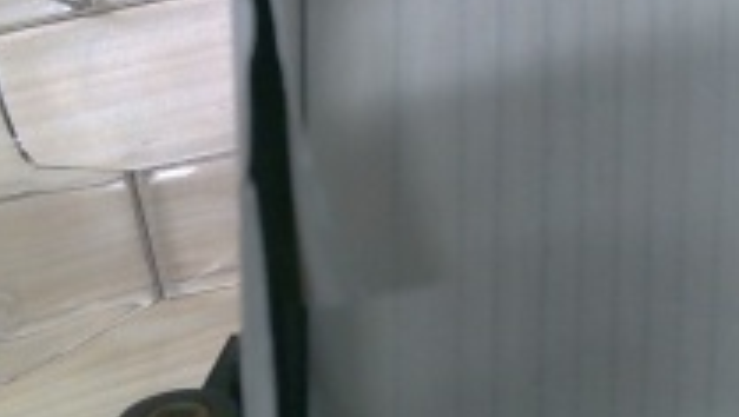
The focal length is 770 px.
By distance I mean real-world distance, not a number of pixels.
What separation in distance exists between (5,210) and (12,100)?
0.037m

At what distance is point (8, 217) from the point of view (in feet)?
0.883

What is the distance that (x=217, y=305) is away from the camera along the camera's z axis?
272 mm

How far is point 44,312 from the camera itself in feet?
0.893

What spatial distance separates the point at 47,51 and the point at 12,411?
0.125 m

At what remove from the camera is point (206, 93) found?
0.867 ft

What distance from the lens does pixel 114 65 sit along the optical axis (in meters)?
0.263

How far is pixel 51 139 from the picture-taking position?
26.6 cm

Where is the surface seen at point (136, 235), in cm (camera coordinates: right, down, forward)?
(-7.9, 0.9, 26.9)

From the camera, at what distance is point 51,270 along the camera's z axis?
27.1 centimetres

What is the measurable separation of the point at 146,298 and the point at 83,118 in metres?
0.064

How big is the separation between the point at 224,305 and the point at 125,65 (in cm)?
8.7

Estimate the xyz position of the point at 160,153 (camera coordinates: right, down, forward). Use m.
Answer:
(-0.070, -0.018, 0.266)

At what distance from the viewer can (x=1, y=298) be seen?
0.892 ft

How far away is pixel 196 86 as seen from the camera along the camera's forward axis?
264 mm

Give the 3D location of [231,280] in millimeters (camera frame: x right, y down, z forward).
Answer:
(-47, 26, 271)
